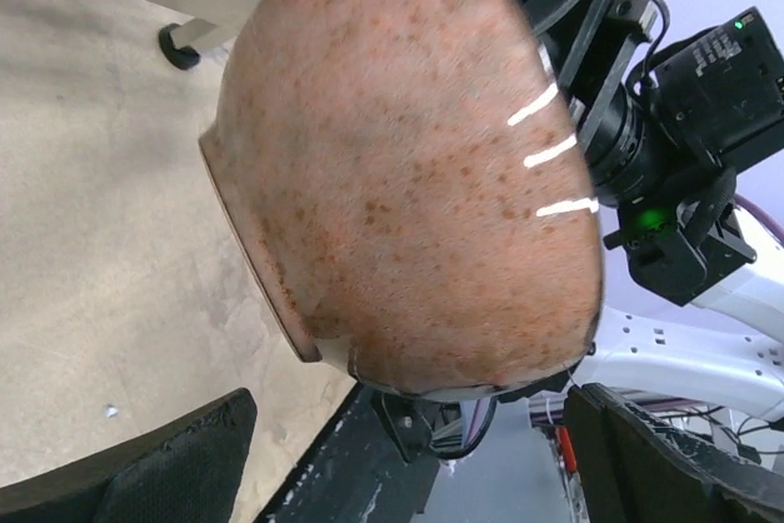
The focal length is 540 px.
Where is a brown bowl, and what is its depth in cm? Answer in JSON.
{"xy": [394, 159], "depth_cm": 9.6}
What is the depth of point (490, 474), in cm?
61.5
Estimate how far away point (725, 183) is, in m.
0.304
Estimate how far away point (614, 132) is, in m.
0.265
